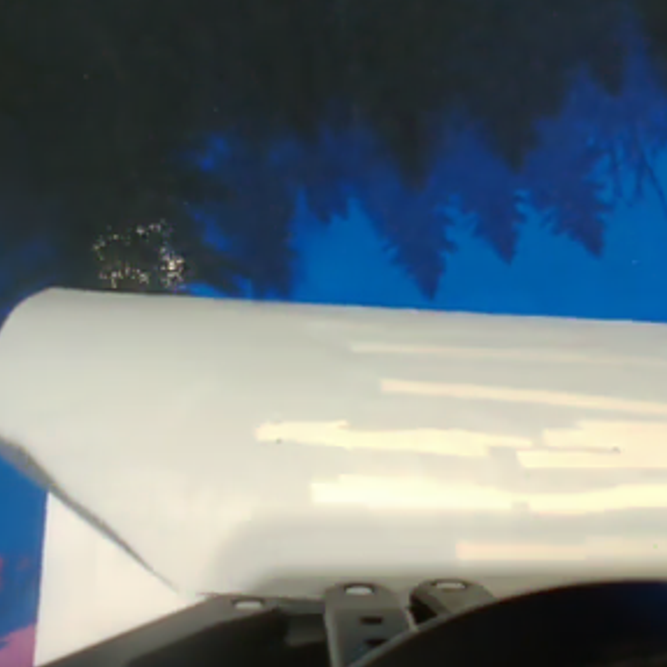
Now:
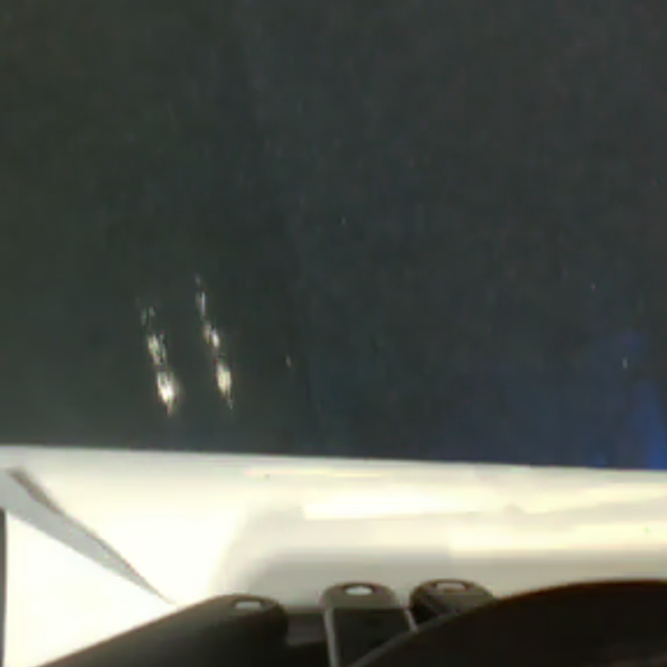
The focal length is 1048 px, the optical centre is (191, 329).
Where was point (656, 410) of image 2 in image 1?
[636, 24]
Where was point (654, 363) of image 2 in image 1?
out of view
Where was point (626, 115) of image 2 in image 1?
out of view
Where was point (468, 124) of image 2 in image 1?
out of view
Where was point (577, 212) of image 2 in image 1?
out of view
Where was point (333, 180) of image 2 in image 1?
out of view
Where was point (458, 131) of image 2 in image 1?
out of view
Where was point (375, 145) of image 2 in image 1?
out of view
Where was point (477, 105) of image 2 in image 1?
out of view
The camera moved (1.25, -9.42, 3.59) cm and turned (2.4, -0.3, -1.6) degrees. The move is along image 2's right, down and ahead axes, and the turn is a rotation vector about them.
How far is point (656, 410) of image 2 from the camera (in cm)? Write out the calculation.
In image 1: (636, 24)
Lens distortion: small
Corrected for the turn = (636, 24) rotated by (-2.4, 0.3, 1.6) degrees = (645, 83)
Disparity in y = 83 - 410 = -327 px
Pixels from centre = 83 - 329 = -246 px
Depth = (focal length * move down - pixels from centre * move ahead) / disparity = (1048 * (-9.42) - (-246) * 3.59) / (-327) = (-9872.16 - (-883.14)) / (-327) = -8989.02 / (-327) = 27.5 cm
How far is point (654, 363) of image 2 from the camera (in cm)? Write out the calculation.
In image 1: out of view, so can't triangulate
Estimated depth ≈ 27.9 cm
